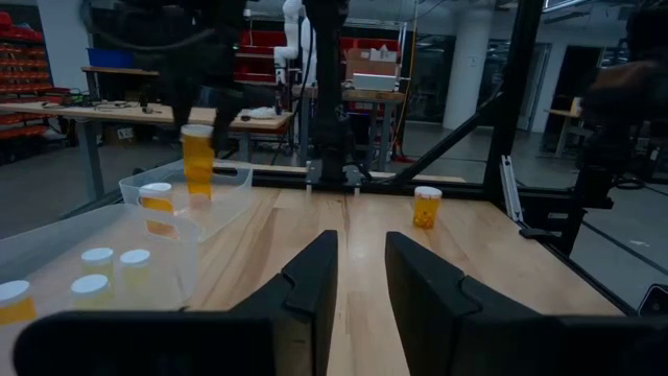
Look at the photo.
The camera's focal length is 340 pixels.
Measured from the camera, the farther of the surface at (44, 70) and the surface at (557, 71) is the surface at (557, 71).
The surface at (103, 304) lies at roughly thirty centimetres from the camera.
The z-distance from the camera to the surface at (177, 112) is forty-five centimetres.
